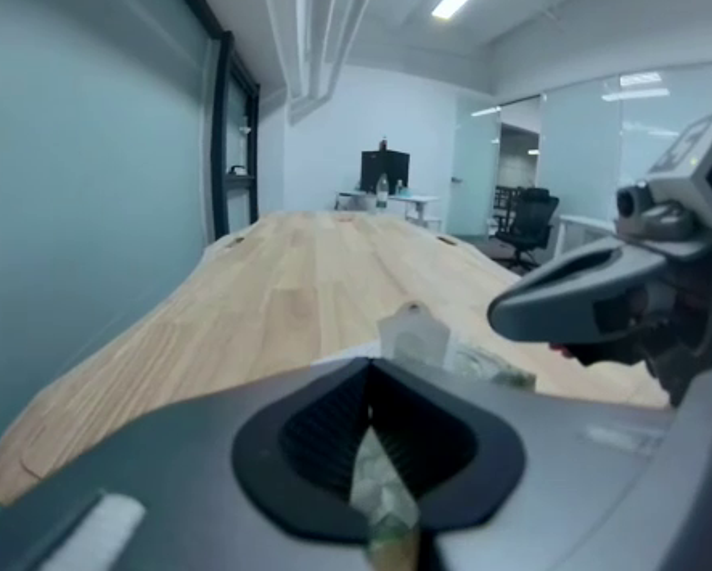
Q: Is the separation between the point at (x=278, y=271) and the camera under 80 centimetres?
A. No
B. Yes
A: B
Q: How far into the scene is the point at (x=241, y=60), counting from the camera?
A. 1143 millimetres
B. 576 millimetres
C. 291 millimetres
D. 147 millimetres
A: A
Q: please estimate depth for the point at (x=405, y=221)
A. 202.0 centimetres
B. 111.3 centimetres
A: B
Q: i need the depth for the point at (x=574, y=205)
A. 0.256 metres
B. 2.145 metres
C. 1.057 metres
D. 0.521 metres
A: B
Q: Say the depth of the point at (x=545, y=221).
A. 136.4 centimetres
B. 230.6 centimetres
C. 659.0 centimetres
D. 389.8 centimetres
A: B
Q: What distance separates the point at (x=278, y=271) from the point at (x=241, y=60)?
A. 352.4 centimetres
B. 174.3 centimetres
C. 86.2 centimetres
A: B
